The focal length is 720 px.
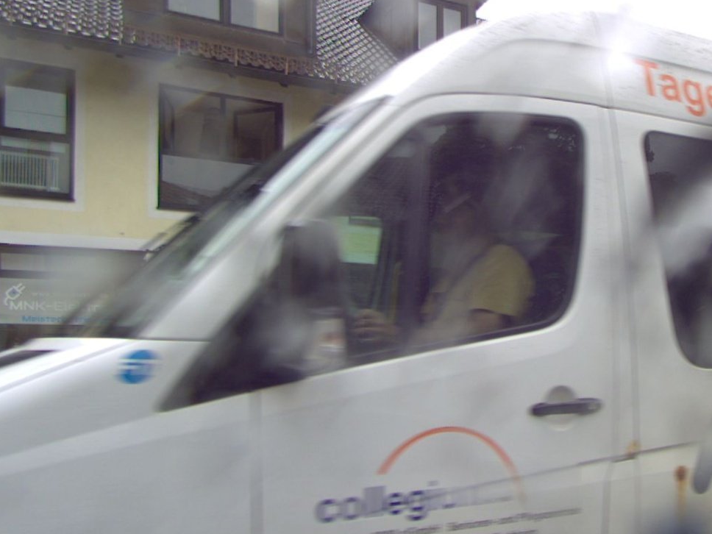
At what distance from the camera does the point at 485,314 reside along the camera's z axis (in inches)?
80.1

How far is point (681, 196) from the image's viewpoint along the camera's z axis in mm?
2490

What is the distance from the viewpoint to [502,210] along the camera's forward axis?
6.97 ft

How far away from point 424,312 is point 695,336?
1.00m

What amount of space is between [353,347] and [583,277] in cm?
67

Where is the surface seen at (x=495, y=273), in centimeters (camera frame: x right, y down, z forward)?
(41, 2, 210)

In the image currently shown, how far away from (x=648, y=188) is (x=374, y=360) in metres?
1.08

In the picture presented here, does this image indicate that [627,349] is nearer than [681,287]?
Yes

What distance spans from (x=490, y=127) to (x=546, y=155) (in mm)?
538

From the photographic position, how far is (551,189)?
220 cm

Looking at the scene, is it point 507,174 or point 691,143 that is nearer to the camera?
point 507,174

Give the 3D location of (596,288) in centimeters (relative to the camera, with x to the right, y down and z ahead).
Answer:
(74, 6, 214)

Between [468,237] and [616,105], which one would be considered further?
[616,105]

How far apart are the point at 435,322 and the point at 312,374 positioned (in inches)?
14.0

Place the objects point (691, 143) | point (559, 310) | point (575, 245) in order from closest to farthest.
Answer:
point (559, 310)
point (575, 245)
point (691, 143)

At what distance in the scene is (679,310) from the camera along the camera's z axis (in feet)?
7.39

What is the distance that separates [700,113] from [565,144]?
62 cm

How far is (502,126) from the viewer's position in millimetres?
2983

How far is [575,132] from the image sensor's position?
2293 mm

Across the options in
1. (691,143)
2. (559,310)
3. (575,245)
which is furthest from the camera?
(691,143)

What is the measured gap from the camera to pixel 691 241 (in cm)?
238

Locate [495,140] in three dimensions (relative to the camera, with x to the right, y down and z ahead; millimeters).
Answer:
(544, -473, 2812)

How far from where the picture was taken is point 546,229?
84.9 inches
